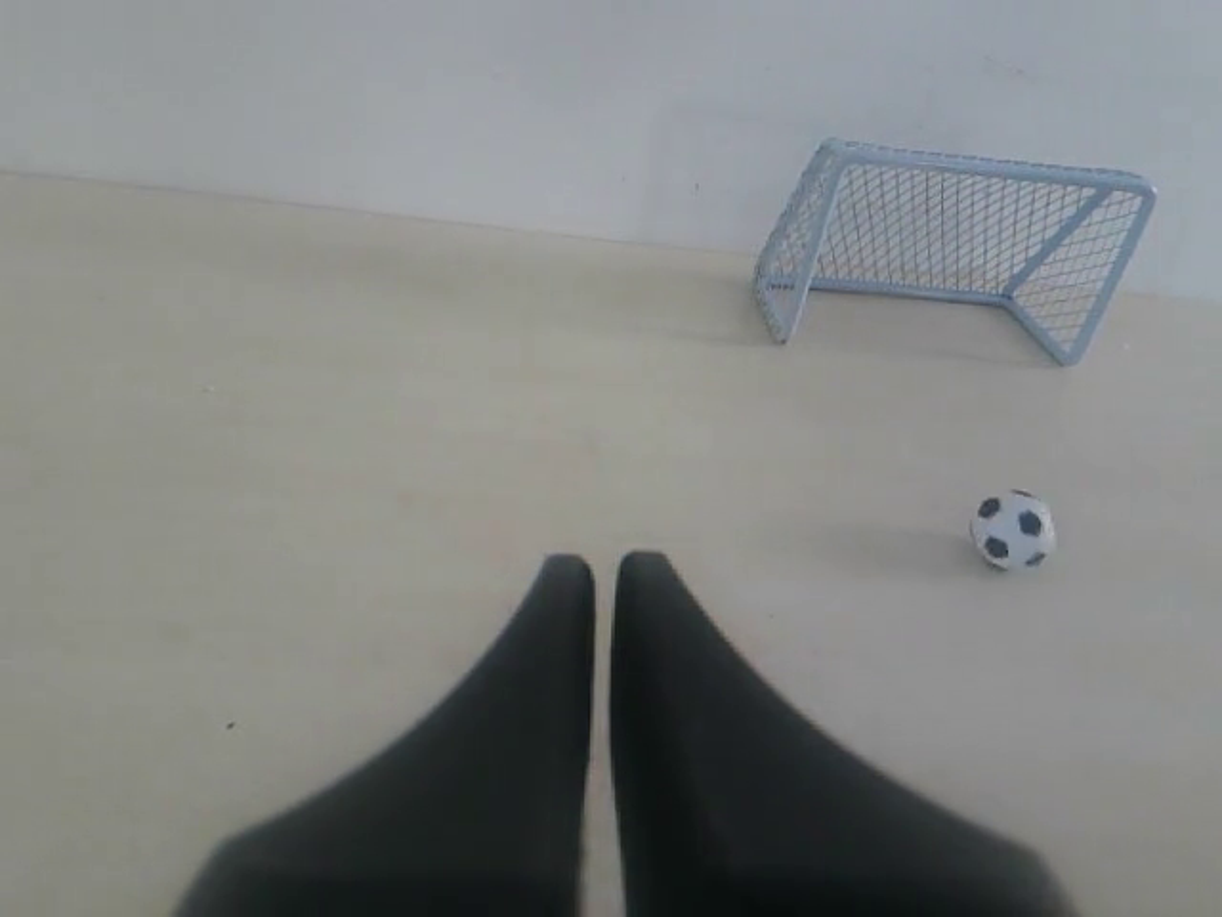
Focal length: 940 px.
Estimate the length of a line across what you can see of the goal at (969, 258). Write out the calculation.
Physical size: about 22.8 cm
Endpoints: (768, 237), (1121, 275)
Size in pixels = sqrt((1121 - 768)^2 + (275 - 237)^2) = 355 px
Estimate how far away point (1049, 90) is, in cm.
65.3
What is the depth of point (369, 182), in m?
0.673
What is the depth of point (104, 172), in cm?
66.2
